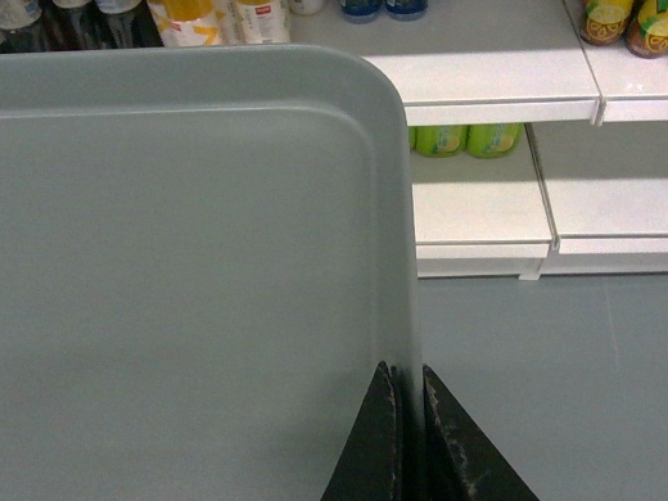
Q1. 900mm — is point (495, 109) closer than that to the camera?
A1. Yes

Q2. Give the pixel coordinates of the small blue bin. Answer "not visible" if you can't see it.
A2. not visible

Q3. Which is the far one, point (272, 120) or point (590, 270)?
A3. Point (590, 270)

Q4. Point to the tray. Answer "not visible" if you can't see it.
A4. (163, 307)

